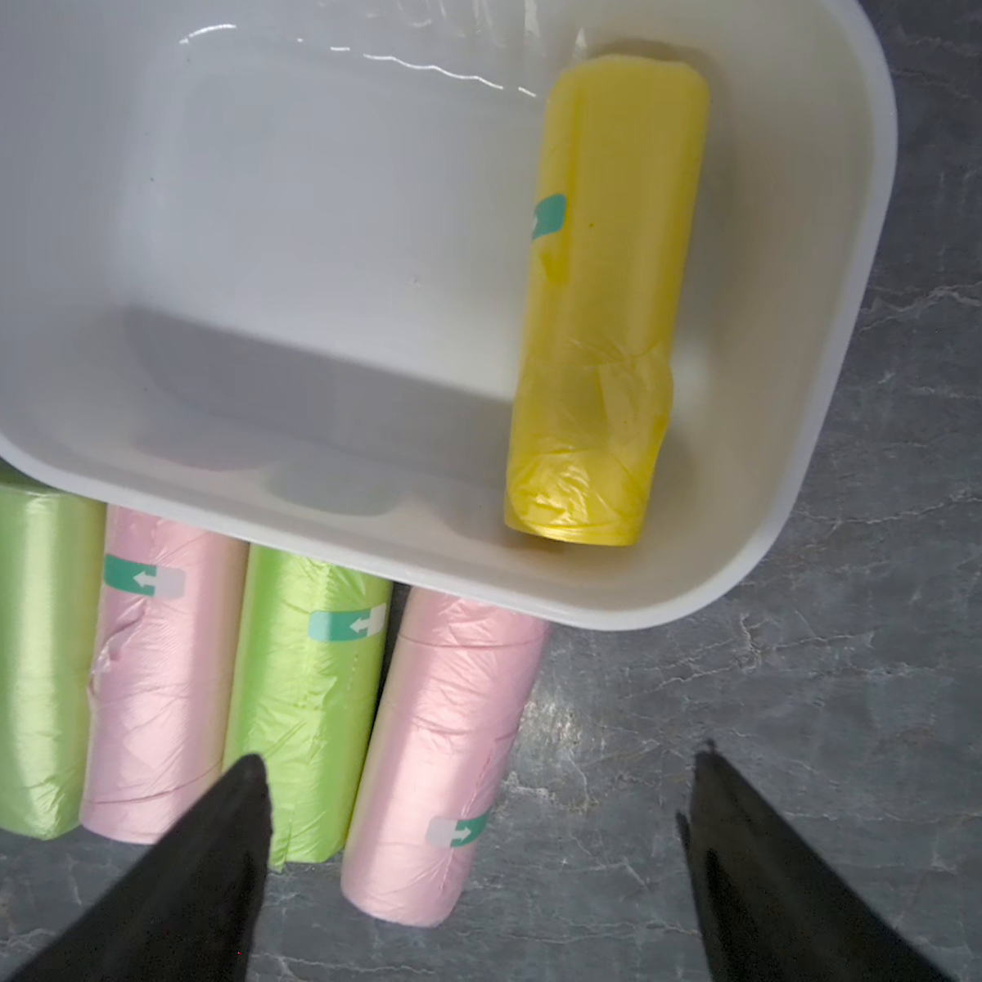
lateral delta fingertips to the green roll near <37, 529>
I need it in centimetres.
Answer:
Left by 14.6 centimeters
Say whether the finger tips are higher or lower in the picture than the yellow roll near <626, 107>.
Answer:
Lower
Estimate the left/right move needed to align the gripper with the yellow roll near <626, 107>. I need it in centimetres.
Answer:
Right by 4.1 centimeters
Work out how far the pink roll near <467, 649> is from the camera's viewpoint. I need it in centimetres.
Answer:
18.3 centimeters
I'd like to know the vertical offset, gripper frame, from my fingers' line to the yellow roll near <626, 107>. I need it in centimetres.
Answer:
Up by 10.6 centimeters
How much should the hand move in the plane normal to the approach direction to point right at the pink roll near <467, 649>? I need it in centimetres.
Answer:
Left by 0.2 centimeters, down by 4.0 centimeters
